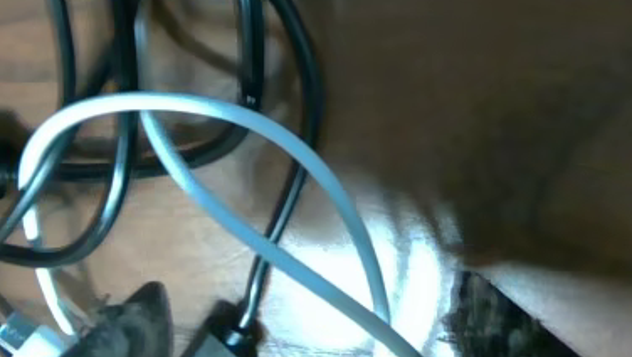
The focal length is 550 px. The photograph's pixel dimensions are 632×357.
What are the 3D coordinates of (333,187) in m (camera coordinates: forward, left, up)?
(0.097, -0.003, -0.002)

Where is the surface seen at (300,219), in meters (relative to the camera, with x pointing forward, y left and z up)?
(0.114, 0.003, -0.008)

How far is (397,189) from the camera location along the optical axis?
10.6 centimetres

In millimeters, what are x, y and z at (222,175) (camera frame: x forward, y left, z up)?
(115, 20, 1)

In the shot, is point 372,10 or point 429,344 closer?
point 372,10

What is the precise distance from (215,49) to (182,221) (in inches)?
1.57

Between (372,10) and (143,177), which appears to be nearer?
(372,10)

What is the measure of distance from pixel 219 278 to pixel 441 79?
2.59 inches

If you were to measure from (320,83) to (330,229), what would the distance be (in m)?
0.03

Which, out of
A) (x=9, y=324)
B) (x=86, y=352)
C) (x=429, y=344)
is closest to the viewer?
(x=86, y=352)

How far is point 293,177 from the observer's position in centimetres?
10.9

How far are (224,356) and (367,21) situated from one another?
0.254ft

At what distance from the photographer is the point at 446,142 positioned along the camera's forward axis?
10.0 centimetres

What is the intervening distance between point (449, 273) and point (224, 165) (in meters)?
0.05

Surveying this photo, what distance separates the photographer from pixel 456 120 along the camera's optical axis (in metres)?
0.10

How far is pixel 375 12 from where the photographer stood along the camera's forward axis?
0.10 meters

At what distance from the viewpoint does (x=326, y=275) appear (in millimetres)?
117

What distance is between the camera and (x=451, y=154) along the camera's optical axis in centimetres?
10.1

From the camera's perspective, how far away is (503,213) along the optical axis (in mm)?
102

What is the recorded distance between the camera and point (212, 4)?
0.337ft

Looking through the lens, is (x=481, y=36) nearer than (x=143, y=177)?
Yes

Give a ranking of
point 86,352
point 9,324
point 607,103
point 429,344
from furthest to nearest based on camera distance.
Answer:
1. point 9,324
2. point 429,344
3. point 607,103
4. point 86,352
